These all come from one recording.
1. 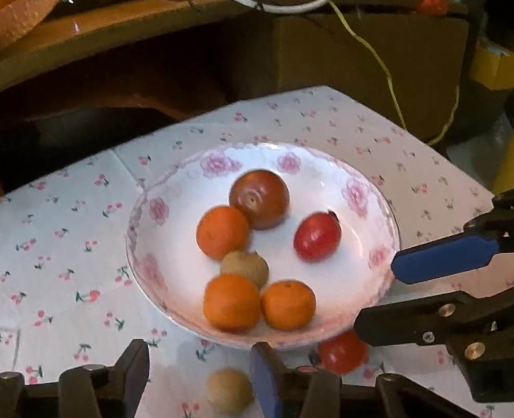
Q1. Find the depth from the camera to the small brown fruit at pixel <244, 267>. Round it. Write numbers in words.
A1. twenty-three centimetres

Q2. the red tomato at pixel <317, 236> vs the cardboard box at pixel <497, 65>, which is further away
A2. the cardboard box

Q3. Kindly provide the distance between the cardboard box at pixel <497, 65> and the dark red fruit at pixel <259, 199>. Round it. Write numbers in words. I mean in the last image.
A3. one hundred four centimetres

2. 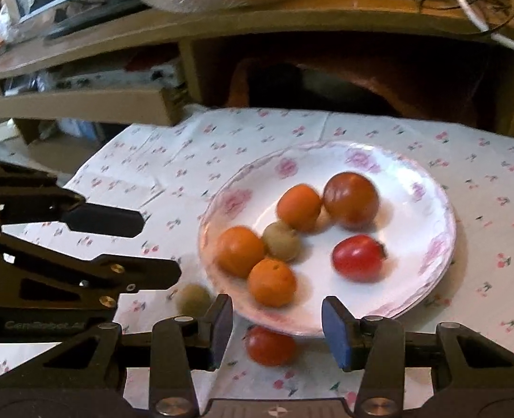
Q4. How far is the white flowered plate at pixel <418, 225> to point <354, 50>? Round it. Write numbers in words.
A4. twenty-nine centimetres

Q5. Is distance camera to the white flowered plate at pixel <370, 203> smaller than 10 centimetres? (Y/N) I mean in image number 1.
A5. N

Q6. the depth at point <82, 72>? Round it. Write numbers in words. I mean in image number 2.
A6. fifty-six centimetres

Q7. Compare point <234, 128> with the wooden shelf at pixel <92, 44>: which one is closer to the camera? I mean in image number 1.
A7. the wooden shelf at pixel <92, 44>

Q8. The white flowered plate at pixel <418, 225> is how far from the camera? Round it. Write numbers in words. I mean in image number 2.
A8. twenty-four centimetres

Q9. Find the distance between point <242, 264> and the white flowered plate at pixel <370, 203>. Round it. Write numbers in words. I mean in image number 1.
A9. eleven centimetres

